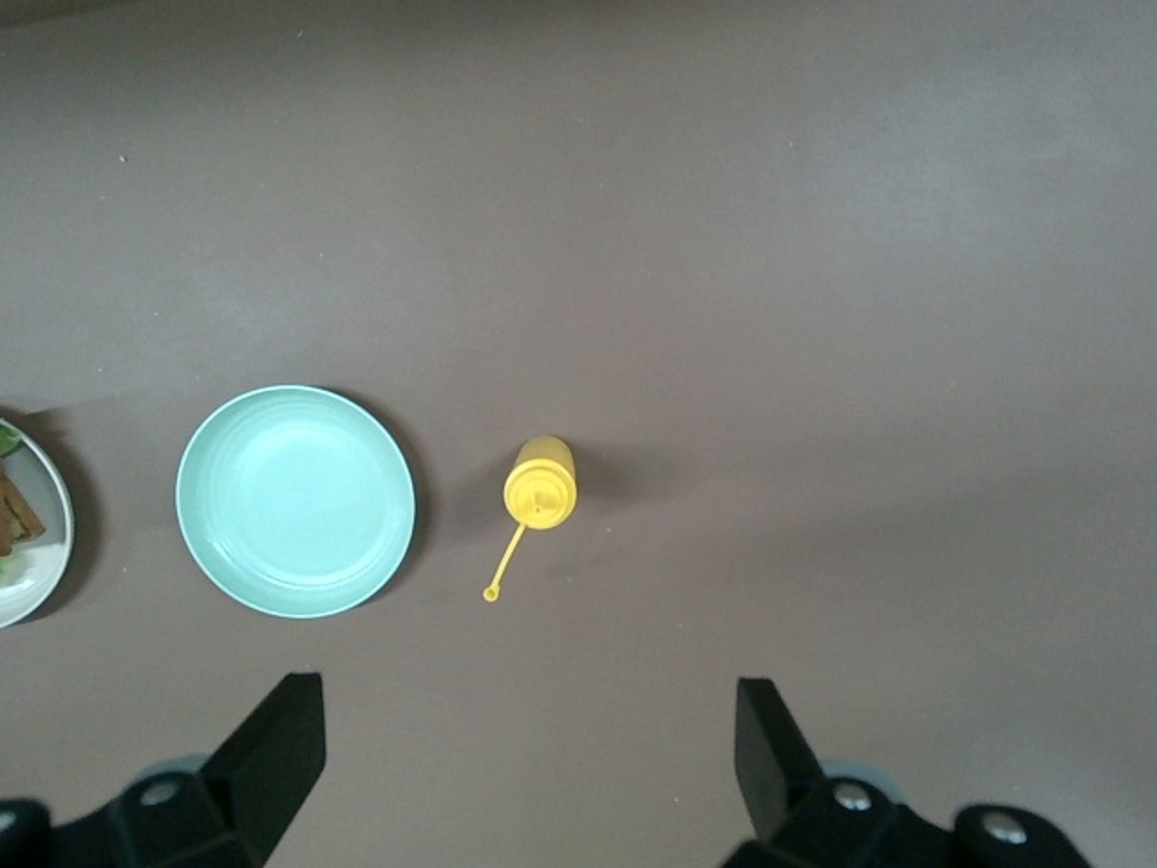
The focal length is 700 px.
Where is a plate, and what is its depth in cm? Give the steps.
Location: (295, 487)
Endpoints: (176, 501), (414, 501)
Apparent span = 414 - 176 = 238 px
Real span ~ 19.9 cm
Distance from the camera = focal length * real span / apparent span = 700 * 19.9 / 238 = 58.5 cm
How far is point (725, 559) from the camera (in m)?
0.616
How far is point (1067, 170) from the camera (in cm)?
57.3
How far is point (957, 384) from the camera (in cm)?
59.6
